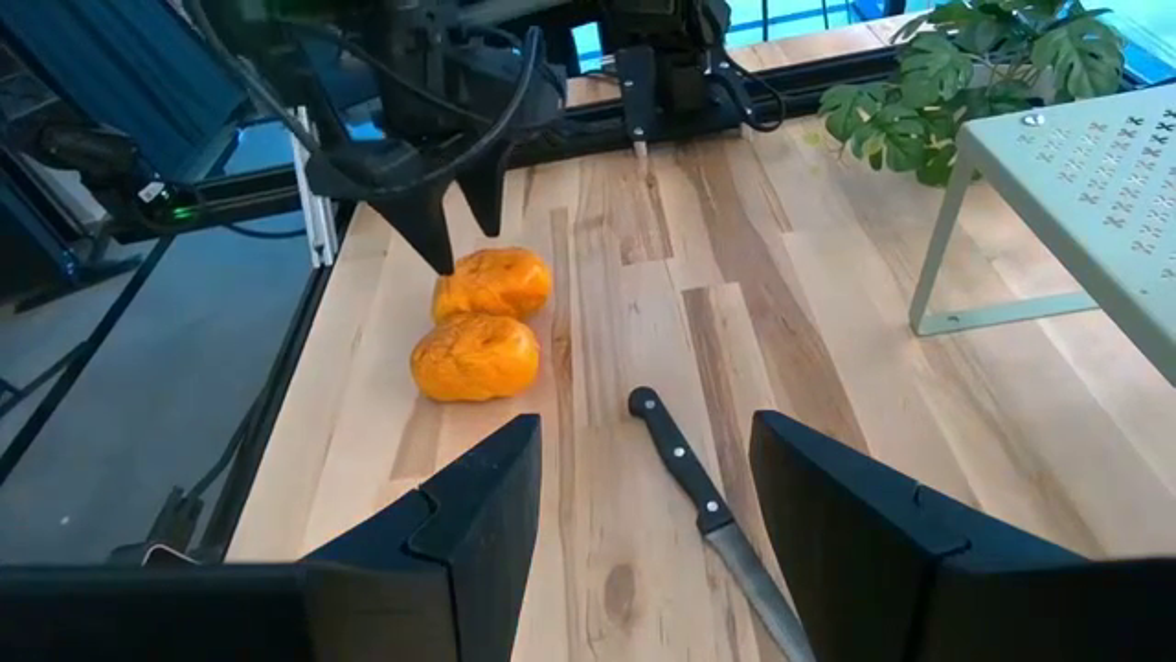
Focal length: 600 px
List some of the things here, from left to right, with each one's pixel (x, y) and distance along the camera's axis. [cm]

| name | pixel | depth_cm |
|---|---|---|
| knife with black handle | [715, 521] | 32.7 |
| green potted plant | [961, 61] | 42.7 |
| light green metal rack | [1094, 181] | 25.0 |

